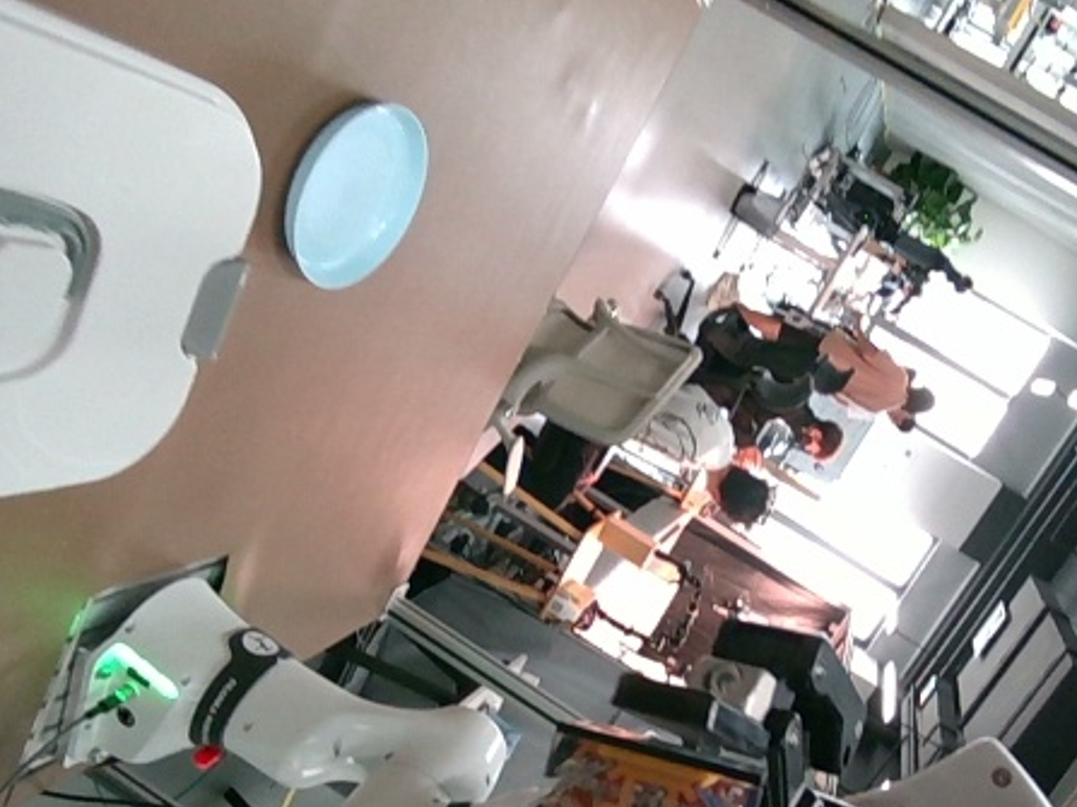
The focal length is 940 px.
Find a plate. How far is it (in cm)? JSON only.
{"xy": [357, 191], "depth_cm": 88.8}
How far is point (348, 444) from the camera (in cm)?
121.6
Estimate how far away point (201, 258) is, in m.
0.534
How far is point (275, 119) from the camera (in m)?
0.754
